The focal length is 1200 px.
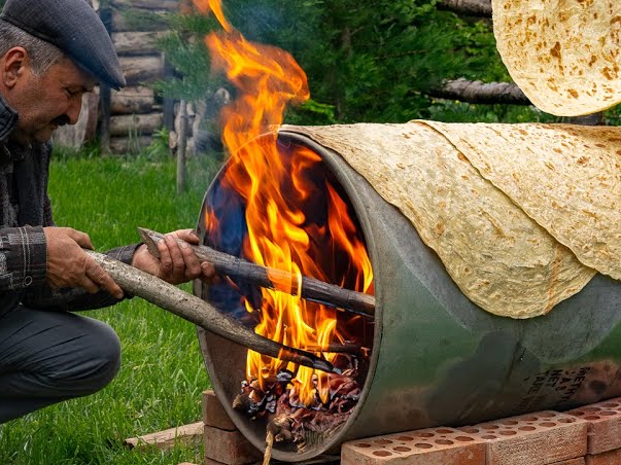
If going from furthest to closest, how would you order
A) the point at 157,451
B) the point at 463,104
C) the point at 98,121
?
the point at 98,121 → the point at 463,104 → the point at 157,451

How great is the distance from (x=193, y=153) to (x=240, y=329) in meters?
5.93

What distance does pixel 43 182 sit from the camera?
361 cm

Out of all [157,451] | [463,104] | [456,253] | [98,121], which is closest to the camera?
[456,253]

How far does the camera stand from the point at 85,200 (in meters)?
8.16

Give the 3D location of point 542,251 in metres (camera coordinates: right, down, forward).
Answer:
(0.64, 0.05, 3.28)

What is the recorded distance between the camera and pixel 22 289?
127 inches

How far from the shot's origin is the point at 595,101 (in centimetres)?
354

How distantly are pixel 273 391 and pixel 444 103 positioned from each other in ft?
16.3

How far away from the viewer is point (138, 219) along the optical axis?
7.54 meters

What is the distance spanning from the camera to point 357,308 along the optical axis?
3216mm

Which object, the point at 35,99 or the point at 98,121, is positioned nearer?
the point at 35,99

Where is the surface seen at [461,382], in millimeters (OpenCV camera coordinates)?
(409, 405, 3226)

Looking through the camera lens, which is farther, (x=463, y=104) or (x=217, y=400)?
(x=463, y=104)

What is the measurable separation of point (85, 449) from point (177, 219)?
356cm

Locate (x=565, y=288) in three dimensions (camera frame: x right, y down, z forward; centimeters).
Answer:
(71, 16, 331)

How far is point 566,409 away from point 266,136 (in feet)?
3.96

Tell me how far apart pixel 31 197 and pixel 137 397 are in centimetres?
117

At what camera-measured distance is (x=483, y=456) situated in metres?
3.20

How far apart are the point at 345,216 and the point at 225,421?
74cm

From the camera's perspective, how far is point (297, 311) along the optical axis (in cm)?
356

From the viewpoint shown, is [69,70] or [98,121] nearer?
[69,70]

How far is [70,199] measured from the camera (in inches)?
325
